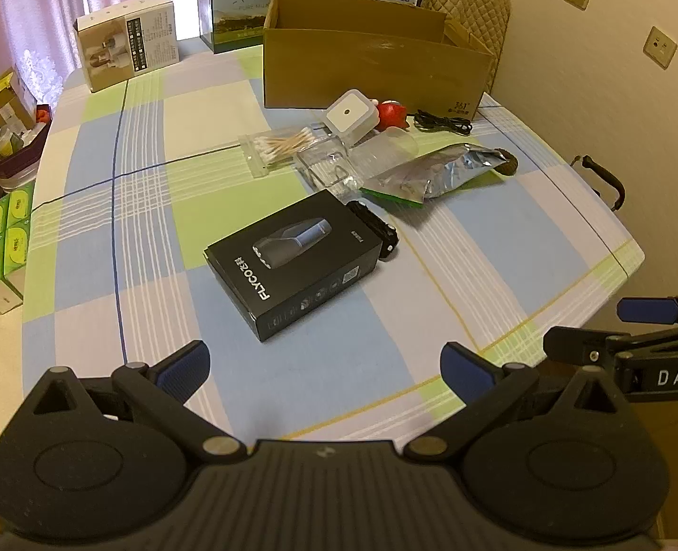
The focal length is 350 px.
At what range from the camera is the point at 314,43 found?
38.5cm

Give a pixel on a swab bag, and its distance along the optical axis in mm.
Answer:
(278,146), 400 mm

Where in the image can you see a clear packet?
(328, 166)

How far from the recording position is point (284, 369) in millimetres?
273

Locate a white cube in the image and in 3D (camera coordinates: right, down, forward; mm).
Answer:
[349,115], at (14, -206, 421)

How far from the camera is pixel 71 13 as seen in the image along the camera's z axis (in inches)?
31.40

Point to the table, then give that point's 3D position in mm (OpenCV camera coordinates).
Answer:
(98, 194), at (-293, -96, 349)

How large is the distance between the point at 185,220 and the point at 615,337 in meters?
0.377

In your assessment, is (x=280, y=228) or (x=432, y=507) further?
(x=280, y=228)

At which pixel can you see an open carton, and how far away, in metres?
(373, 67), 0.425 metres

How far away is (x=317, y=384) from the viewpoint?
0.270 meters

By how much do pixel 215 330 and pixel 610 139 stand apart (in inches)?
42.59

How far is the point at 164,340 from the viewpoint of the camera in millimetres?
271

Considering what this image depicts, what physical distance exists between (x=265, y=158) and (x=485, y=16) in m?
0.953

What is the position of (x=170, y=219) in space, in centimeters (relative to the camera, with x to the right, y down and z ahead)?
(-17.9, -5.9, 34.3)

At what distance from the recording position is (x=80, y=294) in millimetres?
278

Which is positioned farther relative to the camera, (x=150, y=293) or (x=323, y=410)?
(x=150, y=293)

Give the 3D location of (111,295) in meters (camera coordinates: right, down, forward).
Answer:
(-0.214, 0.021, 0.284)

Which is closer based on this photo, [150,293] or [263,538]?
[263,538]

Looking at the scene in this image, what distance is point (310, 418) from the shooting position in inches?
10.02

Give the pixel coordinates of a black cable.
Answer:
(441, 121)

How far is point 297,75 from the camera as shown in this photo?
425mm

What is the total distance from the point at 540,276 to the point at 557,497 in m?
0.371
